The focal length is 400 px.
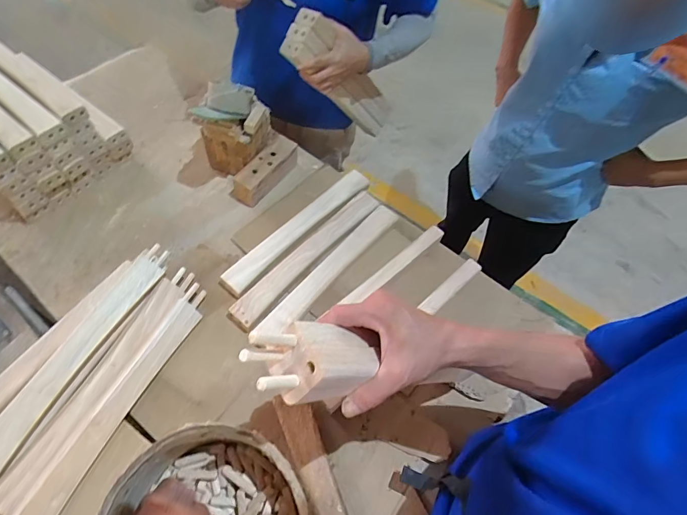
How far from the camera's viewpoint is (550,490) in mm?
314

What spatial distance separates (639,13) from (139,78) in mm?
1018

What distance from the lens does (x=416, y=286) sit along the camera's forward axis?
0.88 m

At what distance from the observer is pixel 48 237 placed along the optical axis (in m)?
0.69

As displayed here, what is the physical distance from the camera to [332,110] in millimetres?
881

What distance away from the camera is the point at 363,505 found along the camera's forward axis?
562mm

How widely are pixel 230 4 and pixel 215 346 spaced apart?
0.56 metres

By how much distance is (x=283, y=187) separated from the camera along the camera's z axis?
0.80 meters

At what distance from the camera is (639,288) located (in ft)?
5.93

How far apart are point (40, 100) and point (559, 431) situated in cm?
87.7

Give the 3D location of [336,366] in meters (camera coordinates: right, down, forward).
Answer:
(-0.008, 0.089, 0.323)

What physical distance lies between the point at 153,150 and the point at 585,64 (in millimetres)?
832

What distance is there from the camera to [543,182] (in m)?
0.87

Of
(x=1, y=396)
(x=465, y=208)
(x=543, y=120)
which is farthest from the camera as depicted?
(x=465, y=208)

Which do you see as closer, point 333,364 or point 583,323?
point 333,364

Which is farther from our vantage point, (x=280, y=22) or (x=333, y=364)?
(x=280, y=22)

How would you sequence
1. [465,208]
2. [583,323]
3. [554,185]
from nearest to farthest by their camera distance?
1. [554,185]
2. [465,208]
3. [583,323]

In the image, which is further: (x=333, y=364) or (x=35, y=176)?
(x=35, y=176)

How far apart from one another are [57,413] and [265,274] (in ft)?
1.22

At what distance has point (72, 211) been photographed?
729 mm

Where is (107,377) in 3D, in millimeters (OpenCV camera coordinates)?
(-351, 178, 553)

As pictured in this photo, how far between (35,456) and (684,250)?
2.17 m

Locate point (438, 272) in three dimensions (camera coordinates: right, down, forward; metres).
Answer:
(0.192, 0.032, 0.854)
